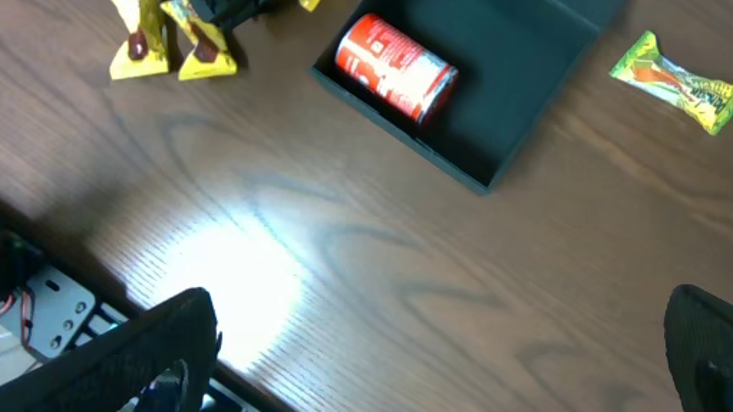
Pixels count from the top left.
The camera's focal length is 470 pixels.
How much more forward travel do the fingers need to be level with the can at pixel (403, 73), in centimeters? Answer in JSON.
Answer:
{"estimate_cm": 34.4}
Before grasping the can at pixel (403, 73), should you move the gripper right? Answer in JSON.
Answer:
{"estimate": false}
